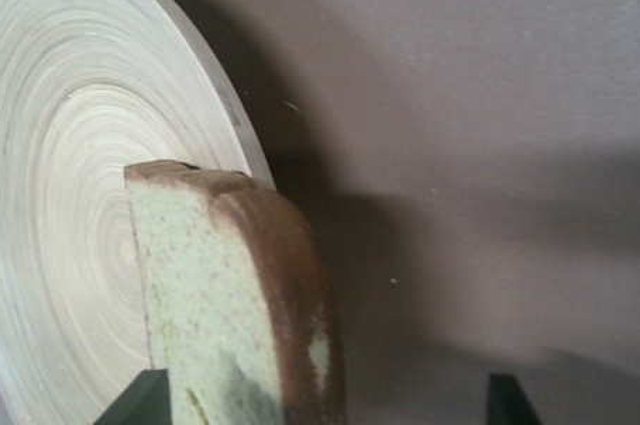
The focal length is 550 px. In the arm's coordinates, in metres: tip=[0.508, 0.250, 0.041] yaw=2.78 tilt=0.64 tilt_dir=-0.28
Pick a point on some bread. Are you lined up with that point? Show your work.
Bread: pixel (233, 328)
Going straight down, the gripper lands at: (334, 389)
Offset right in the image ≈ -0.017 m
Offset up in the image ≈ 0.023 m
Image right, in the arm's axes = (cos(yaw), sin(yaw)) = (cos(2.78), sin(2.78)) = (-0.935, 0.354)
Image up, in the arm's axes = (-sin(yaw), cos(yaw)) = (-0.354, -0.935)
Move = offset right × image right + offset up × image up = -0.017 × (-0.935, 0.354) + 0.023 × (-0.354, -0.935) = (0.008, -0.028) m
Target = tip + move = (0.508, 0.250) + (0.008, -0.028) = (0.516, 0.222) m
Distance to move = √(0.008² + (-0.028)²) = 0.029 m
Lined up (within 0.02 m)? 0.029 ≥ 0.02, so no
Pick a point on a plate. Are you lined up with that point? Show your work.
Plate: pixel (55, 132)
Going straight down, the gripper lands at: (334, 389)
Offset right in the image ≈ -0.219 m
Offset up in the image ≈ 0.071 m
Image right, in the arm's axes = (cos(yaw), sin(yaw)) = (cos(2.78), sin(2.78)) = (-0.935, 0.354)
Image up, in the arm's axes = (-sin(yaw), cos(yaw)) = (-0.354, -0.935)
Move = offset right × image right + offset up × image up = -0.219 × (-0.935, 0.354) + 0.071 × (-0.354, -0.935) = (0.180, -0.144) m
Target = tip + move = (0.508, 0.250) + (0.180, -0.144) = (0.688, 0.106) m
Distance to move = √(0.180² + (-0.144)²) = 0.231 m
Lined up (within 0.02 m)? 0.231 ≥ 0.02, so no
